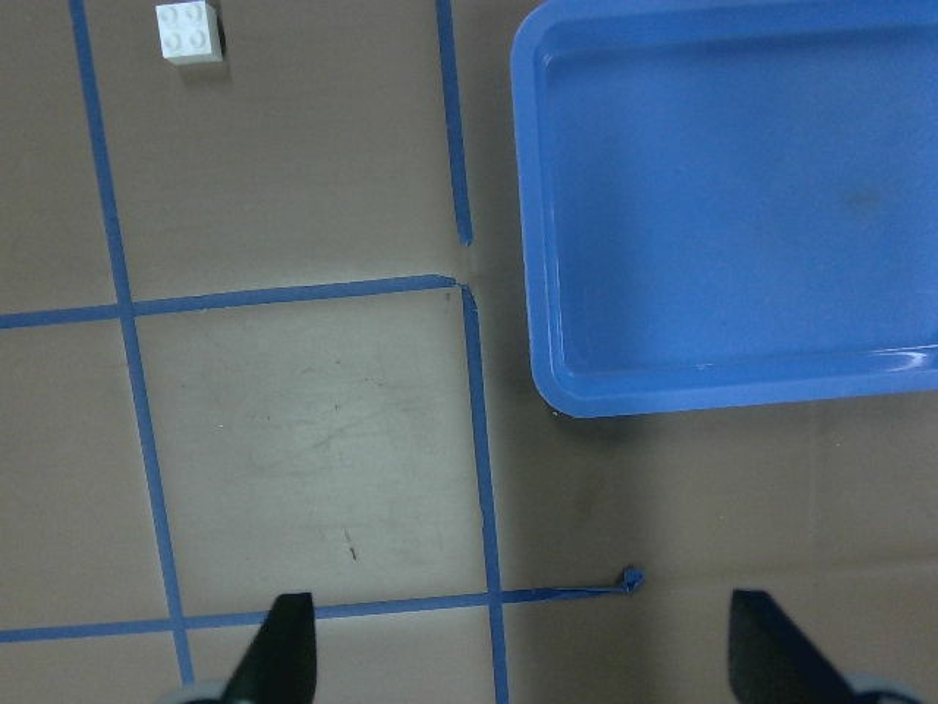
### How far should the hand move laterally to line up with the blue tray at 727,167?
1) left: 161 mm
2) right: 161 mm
2

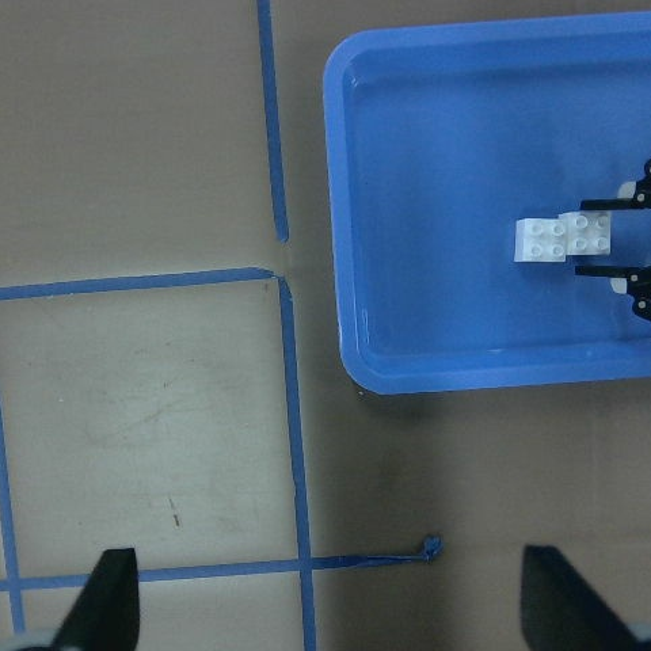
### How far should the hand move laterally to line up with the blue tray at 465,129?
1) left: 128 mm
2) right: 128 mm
2

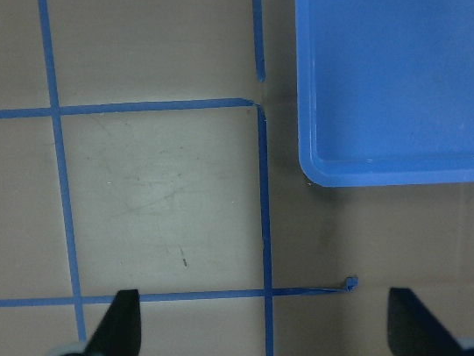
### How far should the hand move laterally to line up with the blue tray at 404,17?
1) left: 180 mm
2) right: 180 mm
2

